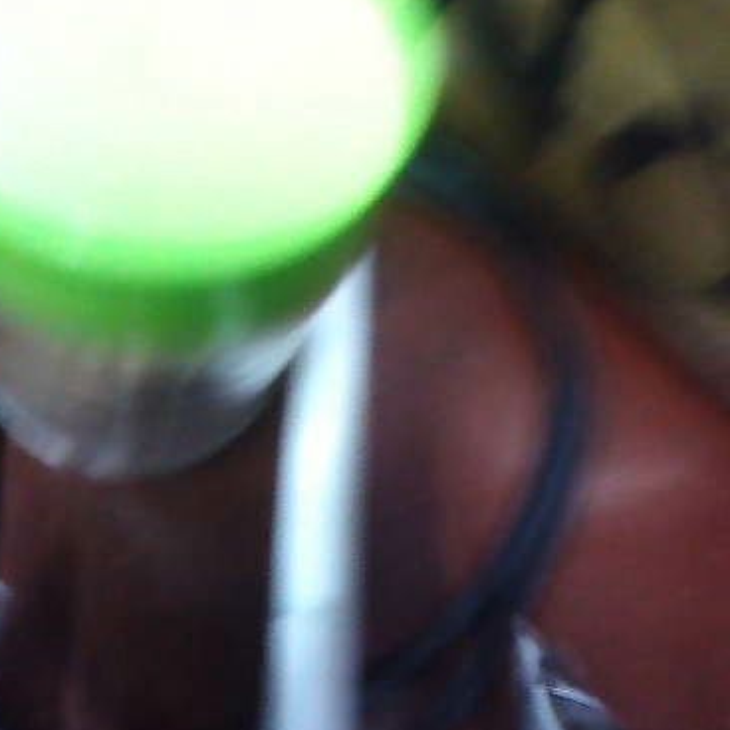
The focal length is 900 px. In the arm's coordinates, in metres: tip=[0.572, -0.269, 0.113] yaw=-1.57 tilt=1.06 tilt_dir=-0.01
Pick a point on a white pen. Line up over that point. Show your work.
White pen: pixel (320, 518)
Where the gripper would land: (262, 707)
Gap right in the picture ≈ 0.007 m
Gap up in the picture ≈ 0.024 m
Picture right, in the arm's axes = (cos(yaw), sin(yaw)) = (cos(-1.57), sin(-1.57)) = (0.001, -1.000)
Picture up, in the arm's axes = (-sin(yaw), cos(yaw)) = (1.000, 0.001)
Move = gap right · picture right + gap up · picture up = 0.007 · (0.001, -1.000) + 0.024 · (1.000, 0.001) = (0.024, -0.007) m
Goal = tip + move = (0.572, -0.269) + (0.024, -0.007) = (0.596, -0.276) m
Length of the move = √(0.024² + (-0.007)²) = 0.025 m
Lined up before moving (within 0.02 m)? 0.025 ≥ 0.02, so no
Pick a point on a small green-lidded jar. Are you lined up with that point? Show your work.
Small green-lidded jar: pixel (151, 84)
Where the gripper would land: (262, 707)
Gap right in the picture ≈ -0.008 m
Gap up in the picture ≈ 0.038 m
Picture right, in the arm's axes = (cos(yaw), sin(yaw)) = (cos(-1.57), sin(-1.57)) = (0.001, -1.000)
Picture up, in the arm's axes = (-sin(yaw), cos(yaw)) = (1.000, 0.001)
Move = gap right · picture right + gap up · picture up = -0.008 · (0.001, -1.000) + 0.038 · (1.000, 0.001) = (0.038, 0.008) m
Goal = tip + move = (0.572, -0.269) + (0.038, 0.008) = (0.610, -0.261) m
Length of the move = √(0.038² + 0.008²) = 0.039 m
Lined up (within 0.02 m)? 0.039 ≥ 0.02, so no
